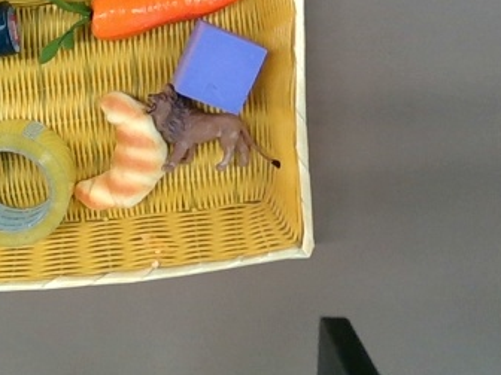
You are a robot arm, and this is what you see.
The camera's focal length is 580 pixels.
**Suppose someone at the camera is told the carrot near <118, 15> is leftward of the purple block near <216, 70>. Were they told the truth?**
Yes

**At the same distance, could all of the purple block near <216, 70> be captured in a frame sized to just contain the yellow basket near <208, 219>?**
Yes

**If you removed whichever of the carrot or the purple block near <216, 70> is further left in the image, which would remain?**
The purple block

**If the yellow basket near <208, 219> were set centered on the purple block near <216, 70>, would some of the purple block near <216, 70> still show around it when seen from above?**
No

